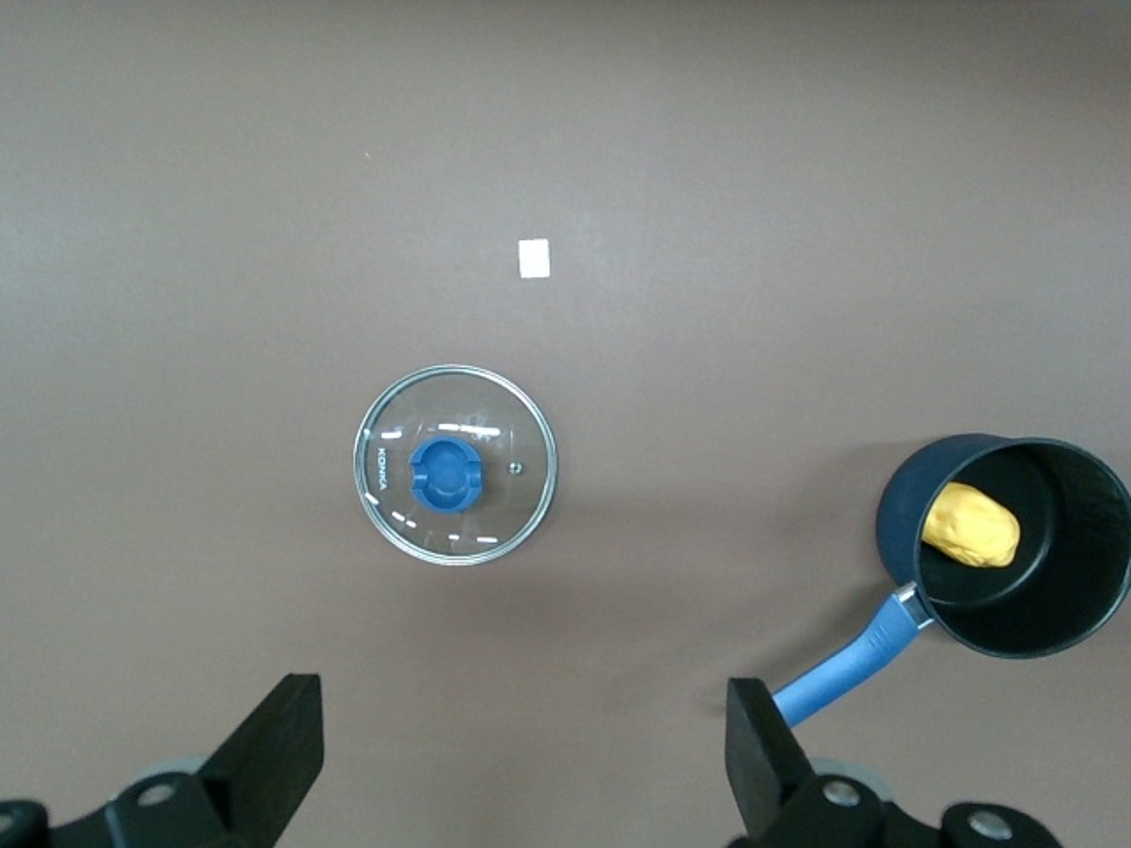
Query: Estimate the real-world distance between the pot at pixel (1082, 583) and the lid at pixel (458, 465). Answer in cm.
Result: ~50.2 cm
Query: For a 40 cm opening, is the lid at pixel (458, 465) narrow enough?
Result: yes
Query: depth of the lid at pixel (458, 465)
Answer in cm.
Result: ~53.2 cm
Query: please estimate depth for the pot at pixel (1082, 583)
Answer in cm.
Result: ~53.9 cm
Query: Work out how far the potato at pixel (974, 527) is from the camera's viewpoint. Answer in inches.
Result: ~21.1 in
